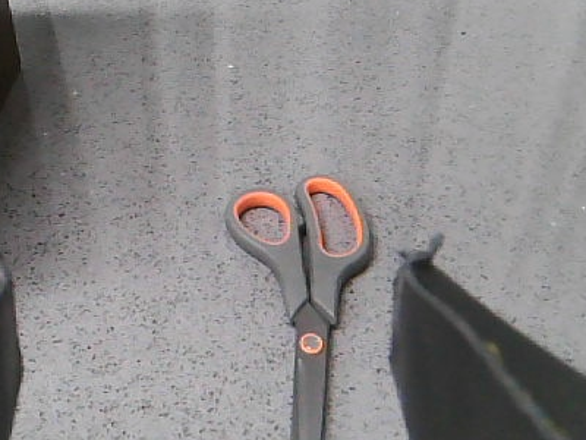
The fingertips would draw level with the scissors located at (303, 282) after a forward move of 205 millimeters.
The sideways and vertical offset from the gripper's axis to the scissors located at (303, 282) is 51 millimeters to the right and 128 millimeters down.
